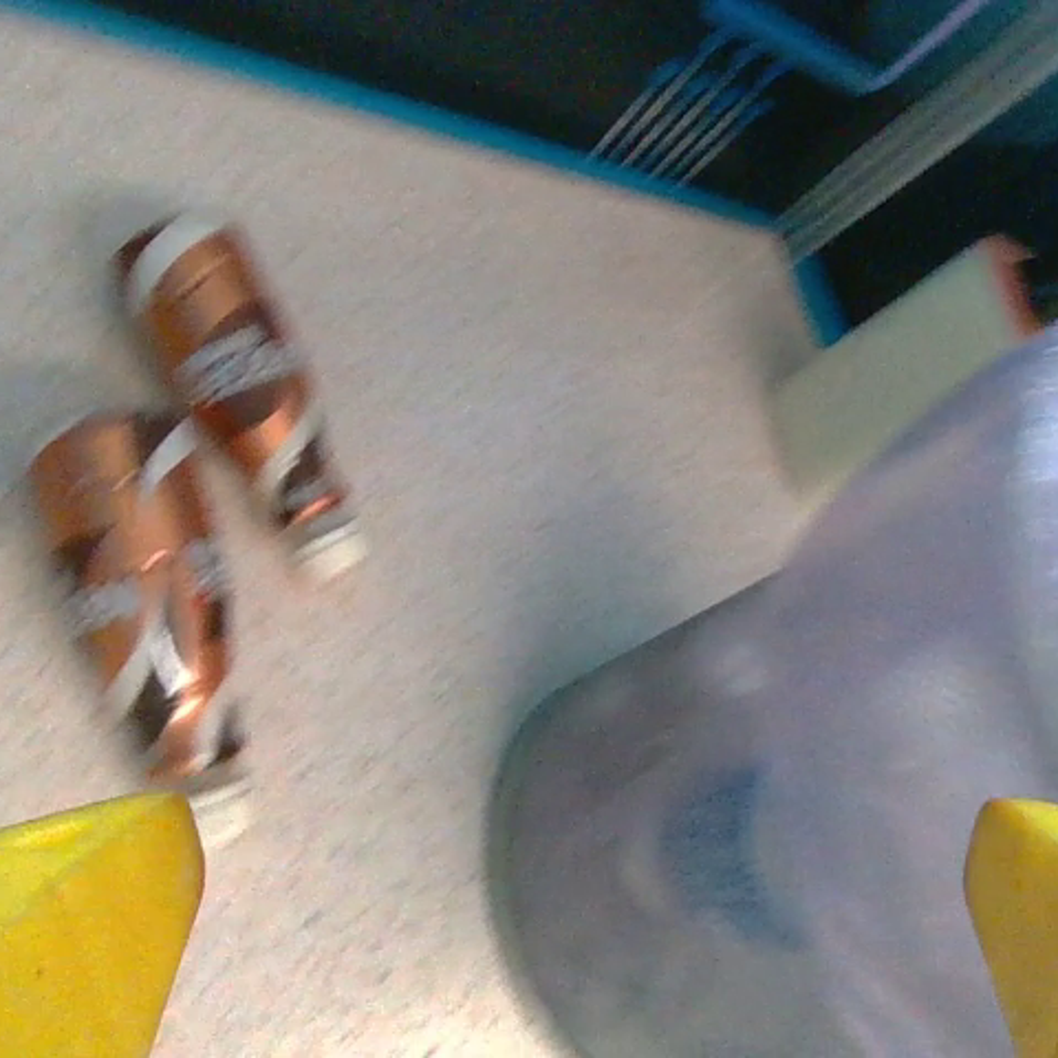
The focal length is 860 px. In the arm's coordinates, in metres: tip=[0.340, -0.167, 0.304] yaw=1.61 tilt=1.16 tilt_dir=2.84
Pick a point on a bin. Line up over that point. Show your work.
Bin: pixel (922, 730)
Where the gripper would land: (59, 987)
Gap right in the picture ≈ 0.138 m
Gap up in the picture ≈ 0.054 m
Picture right, in the arm's axes = (cos(yaw), sin(yaw)) = (cos(1.61), sin(1.61)) = (-0.039, 0.999)
Picture up, in the arm's axes = (-sin(yaw), cos(yaw)) = (-0.999, -0.039)
Move = gap right × picture right + gap up × picture up = 0.138 × (-0.039, 0.999) + 0.054 × (-0.999, -0.039) = (-0.059, 0.136) m
New position = tip + move = (0.340, -0.167) + (-0.059, 0.136) = (0.281, -0.031) m
Distance to move = √((-0.059)² + 0.136²) = 0.148 m
Lined up already (within 0.02 m)? 0.148 ≥ 0.02, so no
